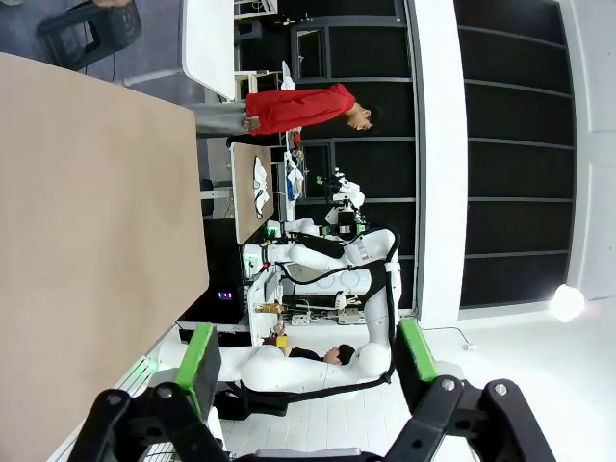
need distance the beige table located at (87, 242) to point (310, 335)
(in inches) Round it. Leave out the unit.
154
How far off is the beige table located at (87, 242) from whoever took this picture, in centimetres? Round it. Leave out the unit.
54
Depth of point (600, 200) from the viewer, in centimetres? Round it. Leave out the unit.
344
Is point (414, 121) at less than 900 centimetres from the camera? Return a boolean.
true
